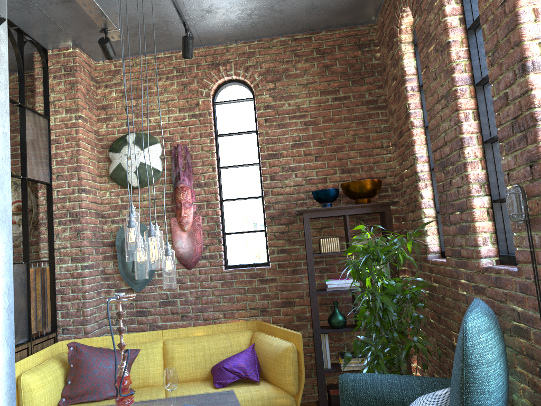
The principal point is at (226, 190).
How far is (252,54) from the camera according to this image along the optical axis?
14.2 feet

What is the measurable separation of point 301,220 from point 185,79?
1.71 metres

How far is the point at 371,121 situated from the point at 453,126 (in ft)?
5.24

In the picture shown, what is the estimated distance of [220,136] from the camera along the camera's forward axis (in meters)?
4.41

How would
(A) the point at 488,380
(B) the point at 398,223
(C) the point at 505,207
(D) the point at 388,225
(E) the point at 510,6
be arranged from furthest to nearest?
(B) the point at 398,223, (D) the point at 388,225, (C) the point at 505,207, (E) the point at 510,6, (A) the point at 488,380

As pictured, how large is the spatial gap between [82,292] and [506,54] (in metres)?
3.43

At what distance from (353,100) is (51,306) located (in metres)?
3.19

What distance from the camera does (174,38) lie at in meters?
4.22

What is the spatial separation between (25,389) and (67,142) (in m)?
2.04

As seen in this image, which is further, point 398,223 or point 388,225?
point 398,223

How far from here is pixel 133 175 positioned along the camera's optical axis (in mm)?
4254

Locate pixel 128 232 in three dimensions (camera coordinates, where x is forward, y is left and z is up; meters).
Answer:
(2.59, 0.54, -0.23)

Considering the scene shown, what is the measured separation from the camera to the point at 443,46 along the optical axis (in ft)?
8.47

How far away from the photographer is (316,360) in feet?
11.9

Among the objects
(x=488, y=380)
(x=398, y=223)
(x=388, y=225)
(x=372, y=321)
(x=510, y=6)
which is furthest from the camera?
(x=398, y=223)

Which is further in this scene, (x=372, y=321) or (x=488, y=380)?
(x=372, y=321)

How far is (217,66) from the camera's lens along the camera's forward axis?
4374mm

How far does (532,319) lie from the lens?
1.88 m

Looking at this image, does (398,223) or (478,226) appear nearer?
(478,226)

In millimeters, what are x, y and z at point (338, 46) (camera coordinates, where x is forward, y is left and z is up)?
(4246, -1019, 1319)

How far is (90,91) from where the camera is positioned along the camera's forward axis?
14.4 ft

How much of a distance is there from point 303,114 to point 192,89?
1071 millimetres

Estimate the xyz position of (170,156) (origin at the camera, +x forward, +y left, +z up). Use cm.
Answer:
(434, 52, 32)
